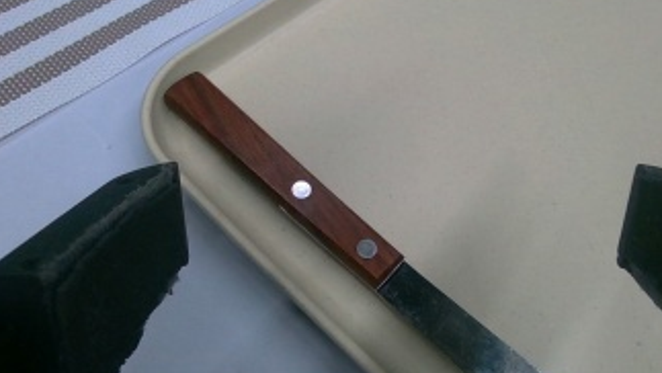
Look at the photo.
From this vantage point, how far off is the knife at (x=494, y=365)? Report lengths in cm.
12.3
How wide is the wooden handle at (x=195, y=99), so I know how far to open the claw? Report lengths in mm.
12
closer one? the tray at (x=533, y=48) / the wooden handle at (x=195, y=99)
wooden handle
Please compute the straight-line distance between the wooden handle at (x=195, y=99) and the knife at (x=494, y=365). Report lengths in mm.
126
